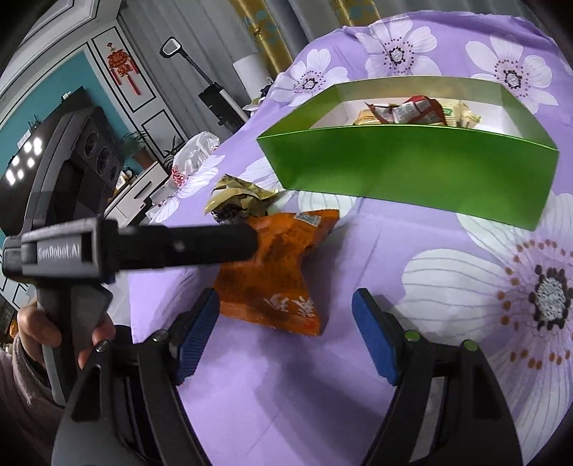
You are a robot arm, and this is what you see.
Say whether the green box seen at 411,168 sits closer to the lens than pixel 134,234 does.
no
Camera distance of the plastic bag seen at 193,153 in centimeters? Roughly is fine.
Depth: 77 cm.
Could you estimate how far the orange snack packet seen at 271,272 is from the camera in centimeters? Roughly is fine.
Somewhere near 13 cm.
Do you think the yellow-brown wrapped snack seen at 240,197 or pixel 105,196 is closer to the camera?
Pixel 105,196, by the look of it.
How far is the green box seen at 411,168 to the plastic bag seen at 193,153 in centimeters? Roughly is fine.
It's about 83 cm.
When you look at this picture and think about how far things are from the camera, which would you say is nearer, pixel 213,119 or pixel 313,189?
Pixel 313,189 is nearer the lens.
